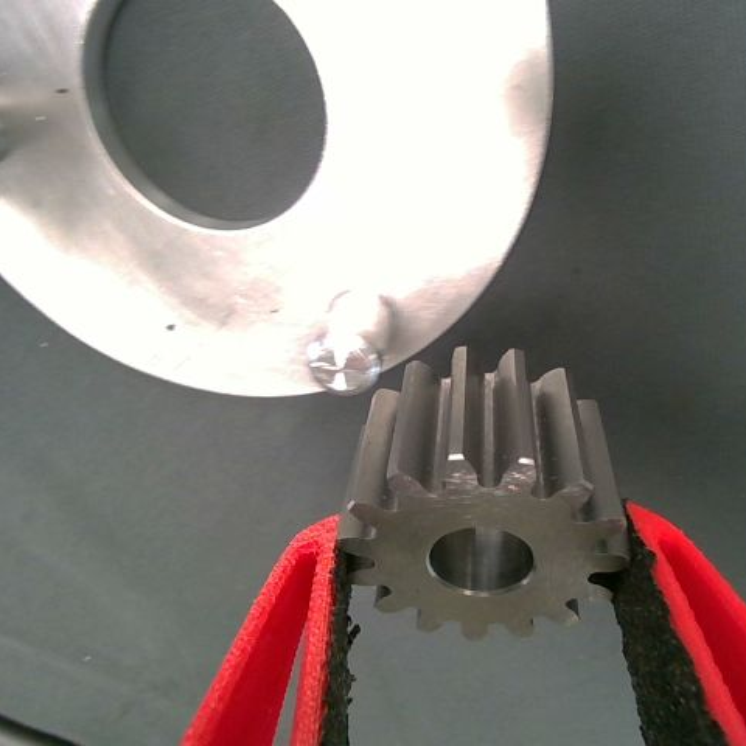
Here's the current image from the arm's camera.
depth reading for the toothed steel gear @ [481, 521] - 82 mm
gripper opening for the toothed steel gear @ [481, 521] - 37 mm
